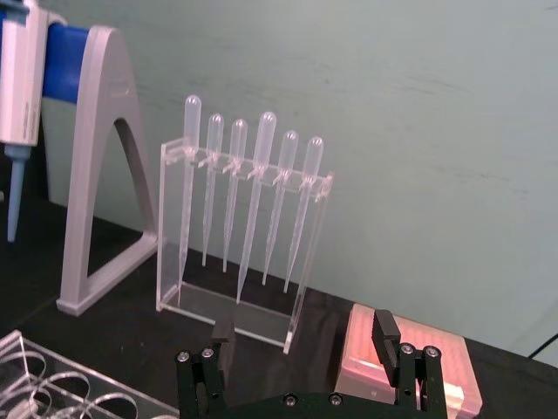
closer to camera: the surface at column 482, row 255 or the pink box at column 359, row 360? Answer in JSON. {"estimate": "pink box at column 359, row 360"}
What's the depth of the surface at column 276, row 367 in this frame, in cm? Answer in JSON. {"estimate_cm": 33.9}
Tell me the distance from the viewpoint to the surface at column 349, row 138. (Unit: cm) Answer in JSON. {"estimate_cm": 65.8}
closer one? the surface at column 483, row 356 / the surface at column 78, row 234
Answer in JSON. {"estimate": "surface at column 78, row 234"}
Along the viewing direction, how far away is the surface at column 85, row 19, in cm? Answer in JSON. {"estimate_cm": 74.7}
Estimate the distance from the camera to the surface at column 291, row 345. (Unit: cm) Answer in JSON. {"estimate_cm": 36.8}
